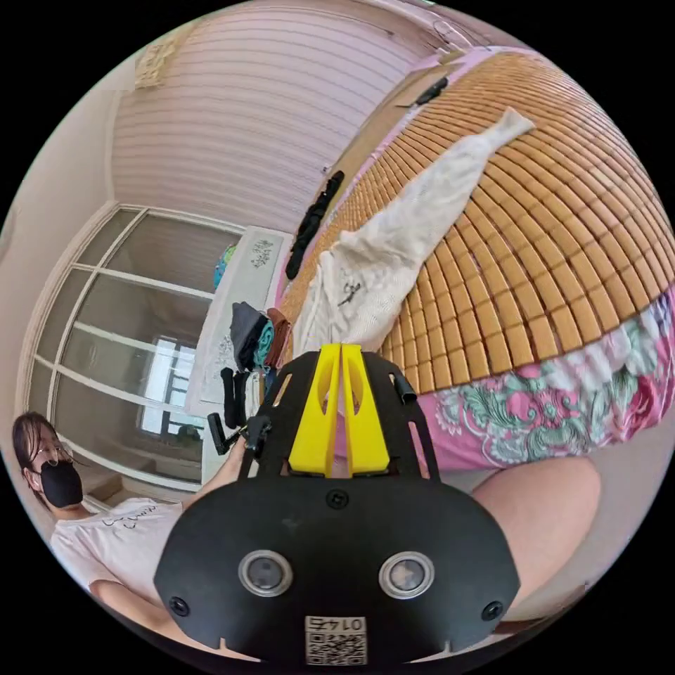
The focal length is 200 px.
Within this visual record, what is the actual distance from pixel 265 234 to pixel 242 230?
26.7 centimetres

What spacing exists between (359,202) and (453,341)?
0.603 meters

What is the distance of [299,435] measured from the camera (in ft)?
0.217

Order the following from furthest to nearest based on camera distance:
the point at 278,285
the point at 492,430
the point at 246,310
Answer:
1. the point at 278,285
2. the point at 246,310
3. the point at 492,430

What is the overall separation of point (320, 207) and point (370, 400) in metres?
1.222

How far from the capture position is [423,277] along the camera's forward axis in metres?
0.268

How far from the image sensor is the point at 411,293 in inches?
11.23

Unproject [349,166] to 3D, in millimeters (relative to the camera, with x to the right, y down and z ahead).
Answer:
(55, -973, 823)

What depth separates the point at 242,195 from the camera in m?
1.395

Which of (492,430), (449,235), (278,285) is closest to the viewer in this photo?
(492,430)

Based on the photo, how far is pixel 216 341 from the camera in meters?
1.227

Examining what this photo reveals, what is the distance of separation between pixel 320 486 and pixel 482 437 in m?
0.193

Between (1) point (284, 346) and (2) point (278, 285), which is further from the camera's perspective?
(2) point (278, 285)

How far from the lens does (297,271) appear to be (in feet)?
3.816

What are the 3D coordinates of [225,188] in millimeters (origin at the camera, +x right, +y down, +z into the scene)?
(-1061, -1443, 1294)

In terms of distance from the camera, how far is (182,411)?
40.02 inches

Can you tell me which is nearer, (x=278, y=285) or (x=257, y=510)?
(x=257, y=510)

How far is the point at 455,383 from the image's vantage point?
0.194 metres

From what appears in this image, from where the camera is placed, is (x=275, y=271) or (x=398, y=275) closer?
(x=398, y=275)

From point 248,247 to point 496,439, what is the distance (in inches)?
80.35

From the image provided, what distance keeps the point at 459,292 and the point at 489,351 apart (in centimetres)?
8.3

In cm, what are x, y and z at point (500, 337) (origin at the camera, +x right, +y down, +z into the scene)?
(16.0, -0.7, 15.6)

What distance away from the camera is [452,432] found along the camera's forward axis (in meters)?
0.185
